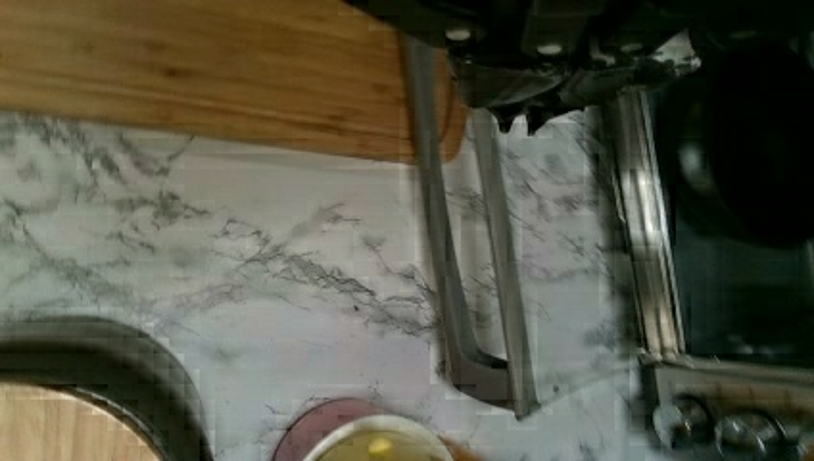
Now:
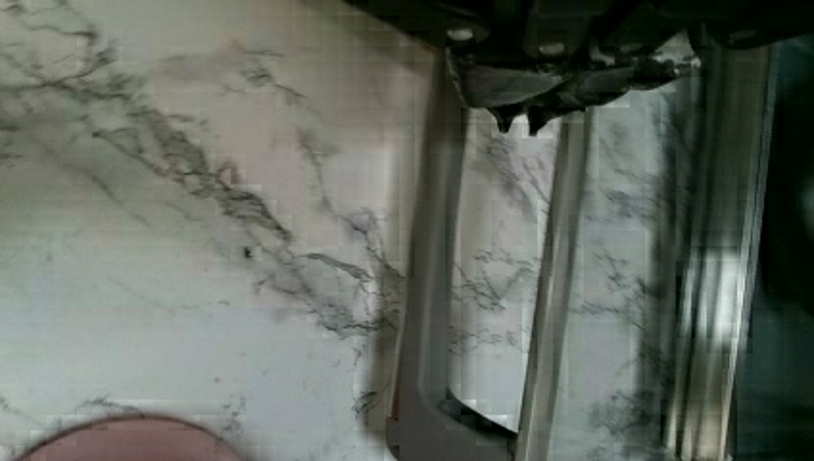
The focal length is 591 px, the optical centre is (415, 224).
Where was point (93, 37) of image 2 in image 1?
[259, 232]
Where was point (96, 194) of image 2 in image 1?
[282, 303]
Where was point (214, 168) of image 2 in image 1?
[328, 271]
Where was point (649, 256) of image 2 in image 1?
[599, 227]
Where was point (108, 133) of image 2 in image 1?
[278, 273]
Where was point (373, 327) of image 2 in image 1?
[433, 326]
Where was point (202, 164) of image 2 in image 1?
[323, 272]
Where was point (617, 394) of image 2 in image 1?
[603, 322]
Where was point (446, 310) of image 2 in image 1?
[464, 308]
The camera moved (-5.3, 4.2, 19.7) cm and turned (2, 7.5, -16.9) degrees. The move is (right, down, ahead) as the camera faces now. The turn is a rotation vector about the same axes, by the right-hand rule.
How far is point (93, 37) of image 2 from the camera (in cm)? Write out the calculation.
In image 1: (259, 232)
Lens distortion: small
Without the rotation = (259, 232) rotated by (-2, -7.5, 16.9) degrees = (176, 194)
Disparity in y = 194 − 37 = 157 px
Pixels from centre = 194 − 224 = -30 px
Depth = (focal length × move down − pixels from centre × move ahead) ÷ disparity = (591 × 4.2 − (-30) × 19.7) ÷ 157 = (2482.2 − (-591)) ÷ 157 = 3073.2 ÷ 157 = 19.6 cm
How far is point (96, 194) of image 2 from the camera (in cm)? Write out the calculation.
In image 1: (282, 303)
Lens distortion: small
Without the rotation = (282, 303) rotated by (-2, -7.5, 16.9) degrees = (177, 272)
Disparity in x = 177 − 96 = 81 px
Pixels from centre = 177 − 415 = -238 px
Depth = (focal length × move right − pixels from centre × move ahead) ÷ disparity = (591 × (-5.3) − (-238) × 19.7) ÷ 81 = (-3132.3 − (-4688.6)) ÷ 81 = 1556.3 ÷ 81 = 19.2 cm
